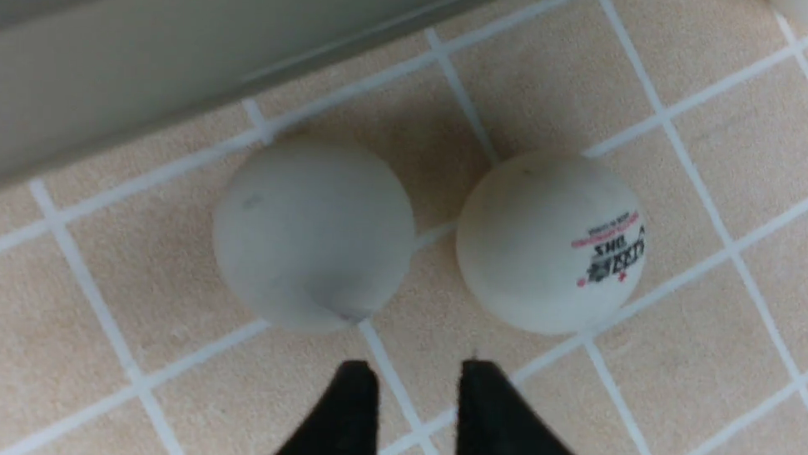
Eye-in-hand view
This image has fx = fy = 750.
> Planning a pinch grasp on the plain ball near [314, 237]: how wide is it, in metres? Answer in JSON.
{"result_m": 0.038}
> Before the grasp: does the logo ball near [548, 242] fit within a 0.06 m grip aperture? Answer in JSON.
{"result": true}
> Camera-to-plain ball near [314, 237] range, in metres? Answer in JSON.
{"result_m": 0.135}
